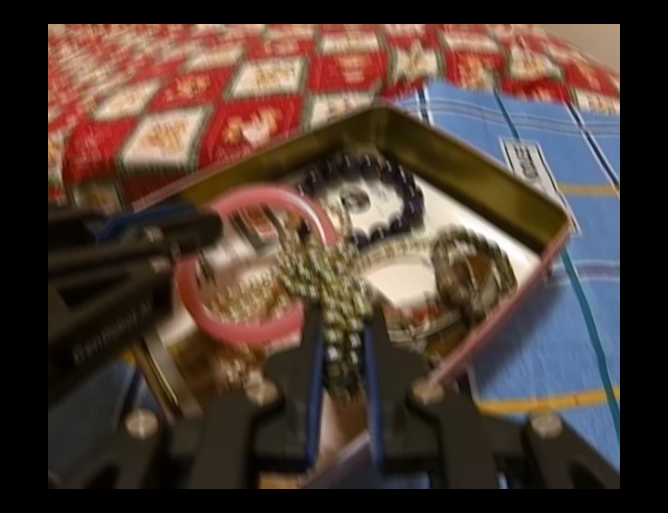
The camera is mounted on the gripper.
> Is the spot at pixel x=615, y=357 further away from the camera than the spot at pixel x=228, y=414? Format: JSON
{"answer": true}
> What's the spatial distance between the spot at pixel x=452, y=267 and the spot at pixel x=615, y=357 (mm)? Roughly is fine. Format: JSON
{"answer_mm": 107}
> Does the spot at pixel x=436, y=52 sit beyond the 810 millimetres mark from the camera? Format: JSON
{"answer": false}
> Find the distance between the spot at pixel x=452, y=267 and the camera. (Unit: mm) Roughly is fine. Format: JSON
{"answer_mm": 169}
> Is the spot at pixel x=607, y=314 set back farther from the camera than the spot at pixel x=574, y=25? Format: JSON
{"answer": false}
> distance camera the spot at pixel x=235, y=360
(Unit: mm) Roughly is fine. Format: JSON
{"answer_mm": 171}
